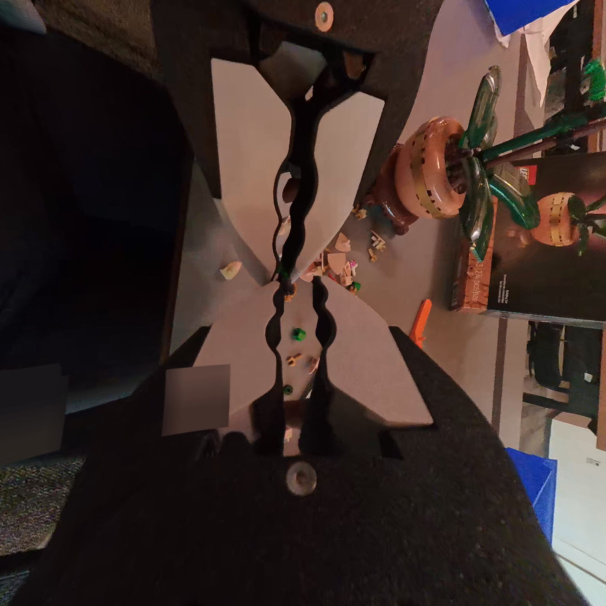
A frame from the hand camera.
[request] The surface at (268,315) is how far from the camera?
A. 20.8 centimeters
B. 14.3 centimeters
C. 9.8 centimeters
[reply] C
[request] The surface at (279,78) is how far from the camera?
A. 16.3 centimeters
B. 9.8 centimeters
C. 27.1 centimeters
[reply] B
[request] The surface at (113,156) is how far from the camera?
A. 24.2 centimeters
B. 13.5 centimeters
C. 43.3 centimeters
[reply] A
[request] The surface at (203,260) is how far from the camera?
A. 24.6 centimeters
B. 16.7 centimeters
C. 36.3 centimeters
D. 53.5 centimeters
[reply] B
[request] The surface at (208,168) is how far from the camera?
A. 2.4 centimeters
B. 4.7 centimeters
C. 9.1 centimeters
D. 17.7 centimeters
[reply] C
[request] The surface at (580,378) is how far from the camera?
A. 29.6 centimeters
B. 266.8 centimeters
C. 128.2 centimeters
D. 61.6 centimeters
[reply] C
